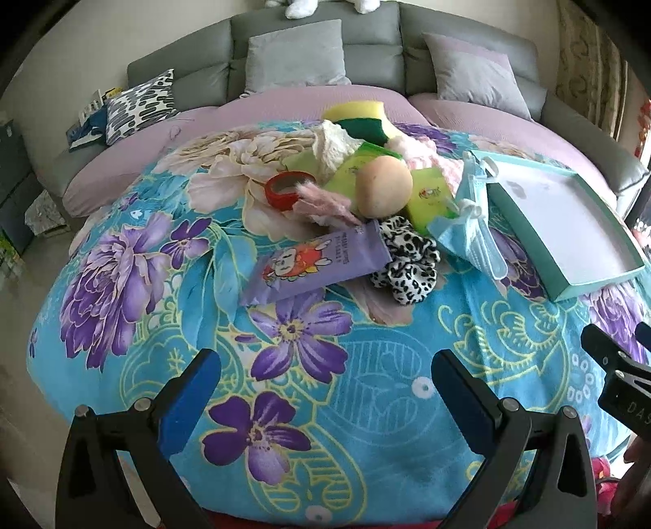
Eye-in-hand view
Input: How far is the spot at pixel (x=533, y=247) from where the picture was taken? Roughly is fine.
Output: about 7 in
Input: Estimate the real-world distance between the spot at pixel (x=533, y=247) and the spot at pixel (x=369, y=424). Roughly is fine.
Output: about 9 in
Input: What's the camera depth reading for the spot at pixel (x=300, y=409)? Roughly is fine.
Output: about 5 in
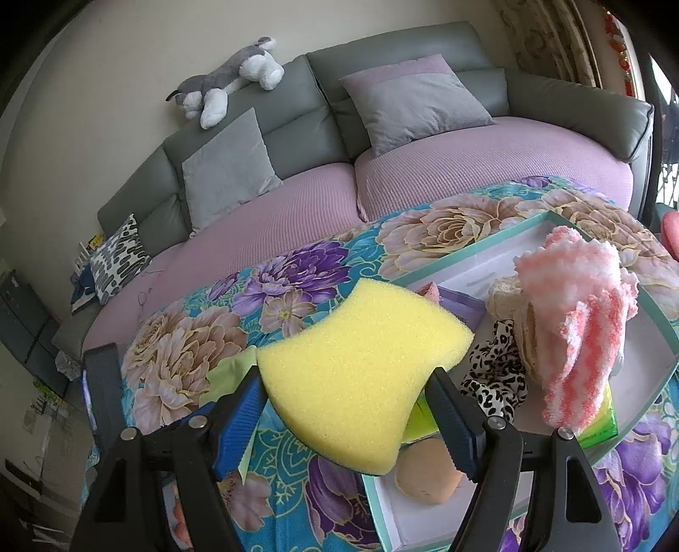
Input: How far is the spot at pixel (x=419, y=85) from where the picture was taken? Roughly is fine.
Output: about 23 in
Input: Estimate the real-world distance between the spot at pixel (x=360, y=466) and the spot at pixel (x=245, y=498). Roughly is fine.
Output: about 7 in
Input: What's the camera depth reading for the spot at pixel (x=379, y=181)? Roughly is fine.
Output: about 22 in
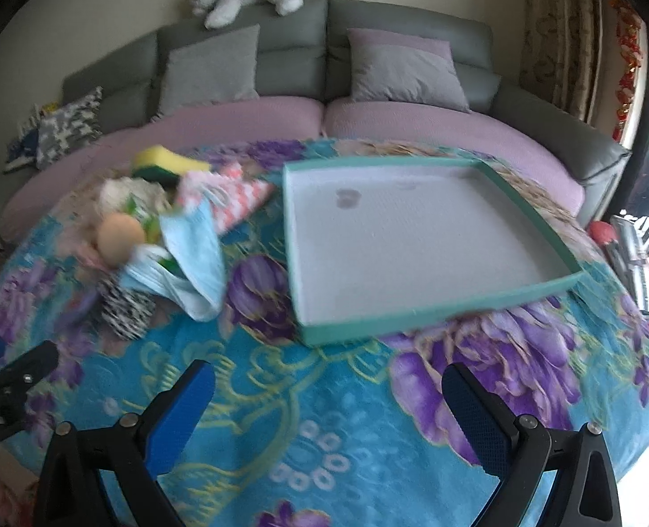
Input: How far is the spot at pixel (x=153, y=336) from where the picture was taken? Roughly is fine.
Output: about 7 in
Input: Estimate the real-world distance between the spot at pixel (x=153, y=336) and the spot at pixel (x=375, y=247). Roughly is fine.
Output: about 8 in
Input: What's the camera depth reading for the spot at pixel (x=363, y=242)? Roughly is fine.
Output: about 10 in
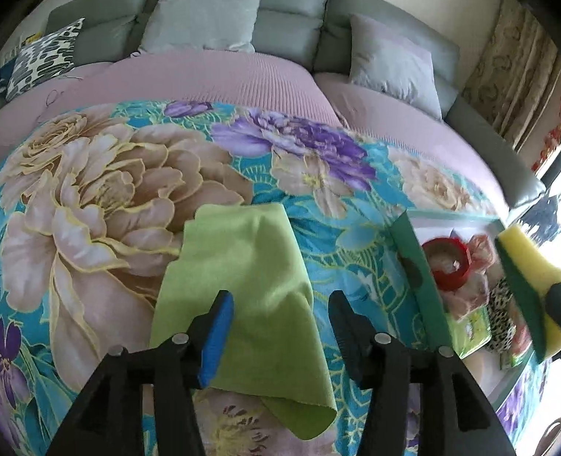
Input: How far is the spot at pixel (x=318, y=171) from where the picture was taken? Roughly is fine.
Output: about 9 in
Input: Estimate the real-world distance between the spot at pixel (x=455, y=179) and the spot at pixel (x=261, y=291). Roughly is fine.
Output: about 18 in
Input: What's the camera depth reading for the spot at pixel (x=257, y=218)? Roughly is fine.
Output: about 6 in
